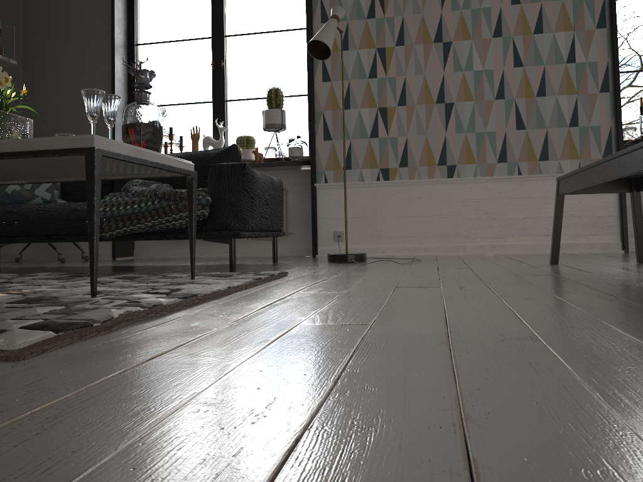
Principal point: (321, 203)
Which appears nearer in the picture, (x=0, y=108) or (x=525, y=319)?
(x=525, y=319)

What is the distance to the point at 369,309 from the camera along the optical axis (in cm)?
142

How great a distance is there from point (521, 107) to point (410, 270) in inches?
84.4

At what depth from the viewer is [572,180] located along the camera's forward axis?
259 cm

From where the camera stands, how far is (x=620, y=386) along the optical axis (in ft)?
2.24

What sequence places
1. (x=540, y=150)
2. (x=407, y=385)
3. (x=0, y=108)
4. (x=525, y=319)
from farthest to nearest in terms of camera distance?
(x=540, y=150), (x=0, y=108), (x=525, y=319), (x=407, y=385)

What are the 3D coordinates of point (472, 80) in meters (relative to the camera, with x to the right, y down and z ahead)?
(1.18, -0.96, 4.34)

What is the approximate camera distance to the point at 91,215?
164 centimetres

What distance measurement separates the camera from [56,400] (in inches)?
26.3

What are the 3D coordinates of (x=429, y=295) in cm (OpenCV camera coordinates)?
(32, 28, 166)

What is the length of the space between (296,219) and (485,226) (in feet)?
5.22

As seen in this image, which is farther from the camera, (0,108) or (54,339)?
(0,108)

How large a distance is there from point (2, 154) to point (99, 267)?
209 cm

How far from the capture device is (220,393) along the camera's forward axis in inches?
27.1

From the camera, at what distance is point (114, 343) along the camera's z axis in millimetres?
1029

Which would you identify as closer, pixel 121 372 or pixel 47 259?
pixel 121 372

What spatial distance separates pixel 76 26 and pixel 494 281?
4551 mm

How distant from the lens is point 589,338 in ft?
3.19

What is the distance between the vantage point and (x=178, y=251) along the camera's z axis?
5.04 m

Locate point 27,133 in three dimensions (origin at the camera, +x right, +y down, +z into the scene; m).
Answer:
(-1.17, -0.28, 2.22)

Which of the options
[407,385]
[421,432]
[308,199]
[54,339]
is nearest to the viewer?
[421,432]

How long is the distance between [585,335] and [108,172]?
6.08ft

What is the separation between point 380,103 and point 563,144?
1.43 meters
